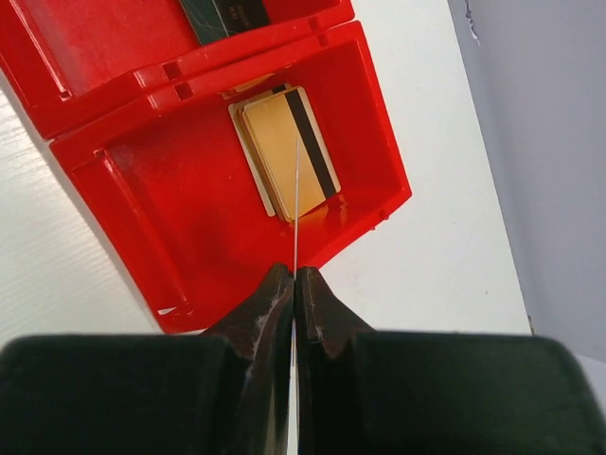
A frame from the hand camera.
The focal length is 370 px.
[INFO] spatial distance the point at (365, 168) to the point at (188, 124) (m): 0.126
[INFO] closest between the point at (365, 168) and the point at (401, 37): point at (365, 168)
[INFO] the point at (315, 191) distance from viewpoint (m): 0.288
